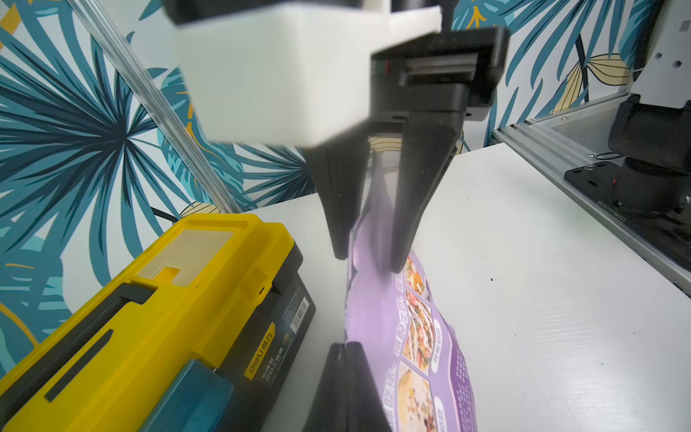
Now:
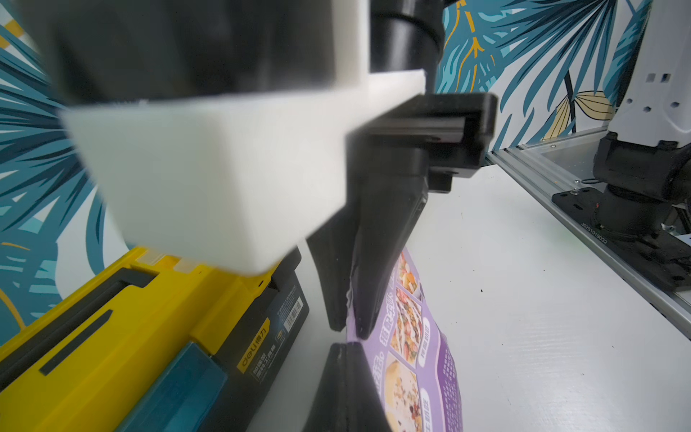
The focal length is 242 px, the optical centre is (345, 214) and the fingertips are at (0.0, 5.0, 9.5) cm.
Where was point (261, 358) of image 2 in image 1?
[269, 362]
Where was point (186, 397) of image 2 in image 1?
[191, 415]
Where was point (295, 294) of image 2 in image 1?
[300, 295]
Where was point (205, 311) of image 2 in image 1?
[205, 326]
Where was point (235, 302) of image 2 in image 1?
[235, 314]
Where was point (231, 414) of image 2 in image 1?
[242, 421]
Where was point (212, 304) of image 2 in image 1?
[212, 318]
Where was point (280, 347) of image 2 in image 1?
[287, 350]
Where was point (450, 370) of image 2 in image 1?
[462, 372]
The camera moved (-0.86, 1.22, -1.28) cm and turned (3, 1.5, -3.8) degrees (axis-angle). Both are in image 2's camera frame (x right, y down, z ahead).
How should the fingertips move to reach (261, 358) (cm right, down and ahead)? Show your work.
In image 1: (269, 362)
Lens distortion: small
Without the rotation = (269, 362) rotated by (-3, -1.5, 3.8) degrees = (249, 376)
Parallax in y = 376 - 358 = 18 px
Pixels from centre = 376 - 214 = 162 px
Depth = (focal length * move down - pixels from centre * move ahead) / parallax = (242 * 1.22 - 162 * (-1.28)) / 18 = (295.24 - (-207.36)) / 18 = 502.6 / 18 = 27.9 cm
Right of the camera ≈ -9.6 cm
Down from the camera ≈ 15.5 cm
From the fingertips = (right, down, depth) - fingertips = (-9.6, 15.5, 27.9) - (0.0, 5.0, 9.5) = (-9.6, 10.5, 18.4) cm
Would the fingertips close on that exact spot? no
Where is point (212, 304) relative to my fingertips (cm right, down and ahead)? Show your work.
In image 1: (212, 318)
Lens distortion: small
Without the rotation = (212, 318) rotated by (-3, -1.5, 3.8) degrees = (193, 325)
Parallax in y = 325 - 304 = 21 px
Pixels from centre = 325 - 214 = 111 px
Depth = (focal length * move down - pixels from centre * move ahead) / parallax = (242 * 1.22 - 111 * (-1.28)) / 21 = (295.24 - (-142.08)) / 21 = 437.32 / 21 = 20.8 cm
Right of the camera ≈ -11.4 cm
Down from the camera ≈ 7.2 cm
From the fingertips = (right, down, depth) - fingertips = (-11.4, 7.2, 20.8) - (0.0, 5.0, 9.5) = (-11.4, 2.2, 11.3) cm
Would the fingertips close on that exact spot? no
